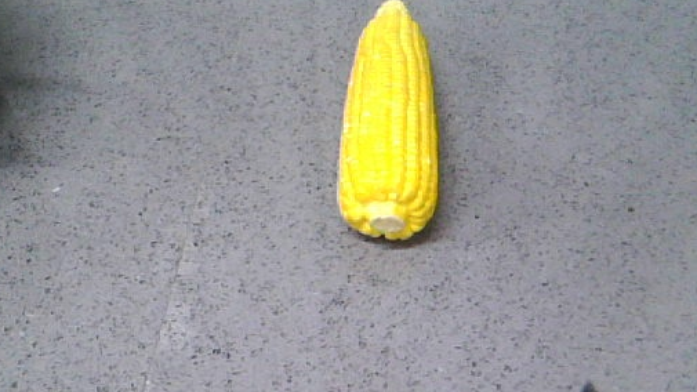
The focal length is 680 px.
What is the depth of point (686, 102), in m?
0.420
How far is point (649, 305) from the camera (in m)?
0.336
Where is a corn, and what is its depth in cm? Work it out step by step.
Pixel: (387, 195)
Edge pixels: (344, 119), (435, 119)
Size in the image = 435 − 344 = 91 px
Physical size ≈ 4.8 cm
Depth = focal length × physical size ÷ size in the image = 680 × 4.8 ÷ 91 = 35.9 cm
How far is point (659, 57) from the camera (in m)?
0.445
